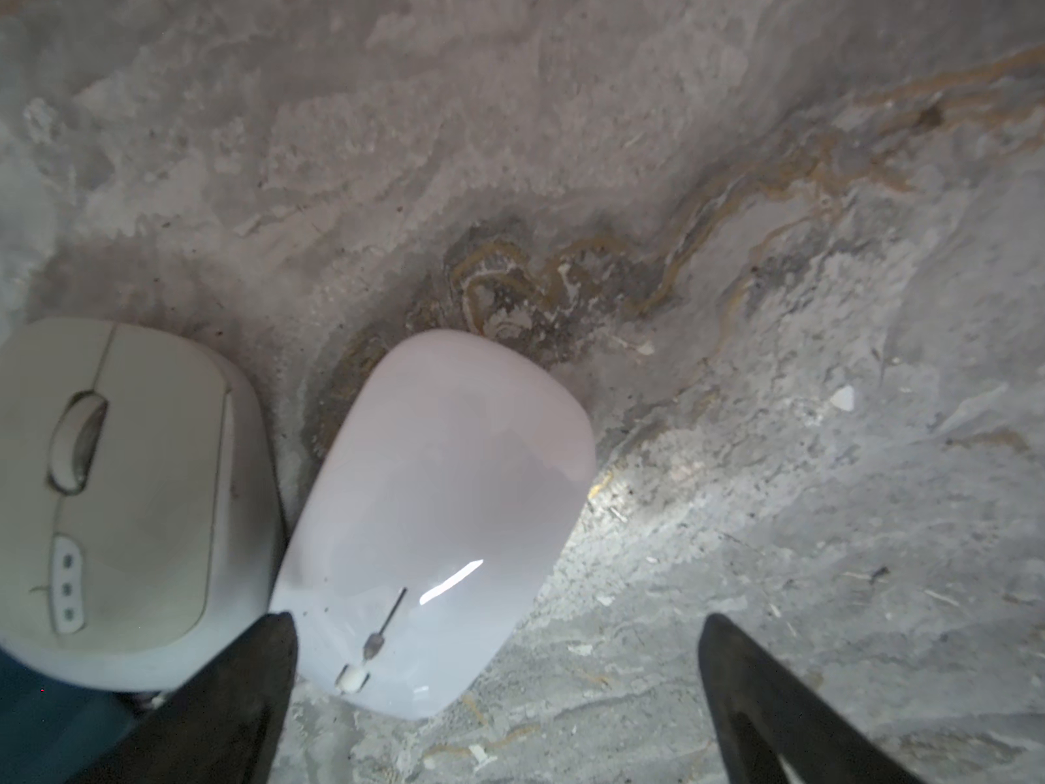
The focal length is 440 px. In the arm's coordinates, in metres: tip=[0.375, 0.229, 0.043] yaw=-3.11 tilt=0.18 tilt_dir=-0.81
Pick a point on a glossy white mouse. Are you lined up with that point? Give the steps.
Glossy white mouse: at (444, 517)
Spot straight below the gripper: (504, 614)
Error right in the image ≈ -0.012 m
Error up in the image ≈ 0.024 m
Image right, in the arm's axes = (cos(yaw), sin(yaw)) = (cos(-3.11), sin(-3.11)) = (-1.000, -0.032)
Image up, in the arm's axes = (-sin(yaw), cos(yaw)) = (0.032, -1.000)
Move = error right × image right + error up × image up = -0.012 × (-1.000, -0.032) + 0.024 × (0.032, -1.000) = (0.013, -0.024) m
New position = tip + move = (0.375, 0.229) + (0.013, -0.024) = (0.388, 0.205) m
Distance to move = √(0.013² + (-0.024)²) = 0.027 m
Lined up (within 0.02 m)? 0.027 ≥ 0.02, so no
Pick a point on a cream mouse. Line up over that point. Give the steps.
Cream mouse: at (111, 489)
Spot straight below the gripper: (504, 614)
Error right in the image ≈ -0.080 m
Error up in the image ≈ 0.031 m
Image right, in the arm's axes = (cos(yaw), sin(yaw)) = (cos(-3.11), sin(-3.11)) = (-1.000, -0.032)
Image up, in the arm's axes = (-sin(yaw), cos(yaw)) = (0.032, -1.000)
Move = error right × image right + error up × image up = -0.080 × (-1.000, -0.032) + 0.031 × (0.032, -1.000) = (0.081, -0.028) m
New position = tip + move = (0.375, 0.229) + (0.081, -0.028) = (0.456, 0.201) m
Distance to move = √(0.081² + (-0.028)²) = 0.086 m
Lined up already (within 0.02 m)? 0.086 ≥ 0.02, so no
